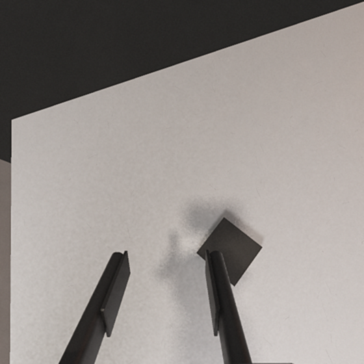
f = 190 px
Right or left: which way to slide the gripper toward the tile?
Answer: right
Quick check: fingertips to the tile, along the approach axis, how far?
Answer: 138 mm
